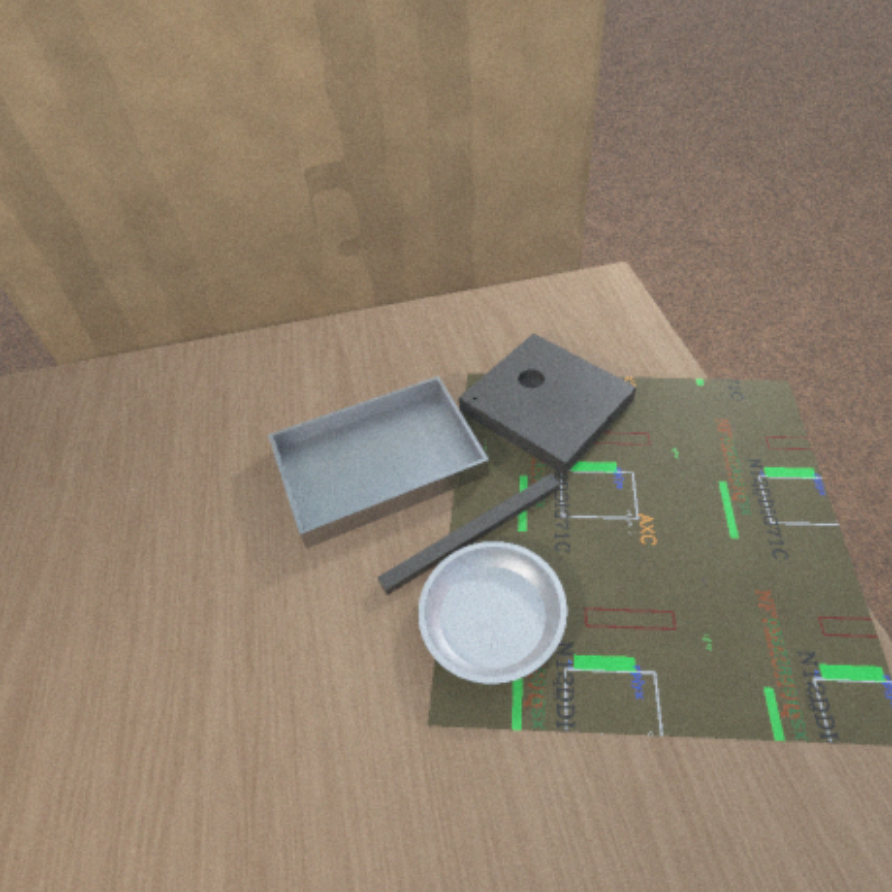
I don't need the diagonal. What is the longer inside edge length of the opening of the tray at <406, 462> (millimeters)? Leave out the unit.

170

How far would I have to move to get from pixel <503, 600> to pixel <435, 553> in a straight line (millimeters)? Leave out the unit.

70

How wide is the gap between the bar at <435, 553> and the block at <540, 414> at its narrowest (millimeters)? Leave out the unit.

12

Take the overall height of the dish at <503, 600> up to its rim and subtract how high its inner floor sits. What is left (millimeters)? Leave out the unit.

15

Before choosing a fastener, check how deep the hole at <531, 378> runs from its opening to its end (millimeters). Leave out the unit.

12

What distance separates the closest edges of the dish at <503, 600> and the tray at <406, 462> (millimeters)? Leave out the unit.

70

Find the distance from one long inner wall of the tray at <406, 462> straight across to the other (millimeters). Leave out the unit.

115

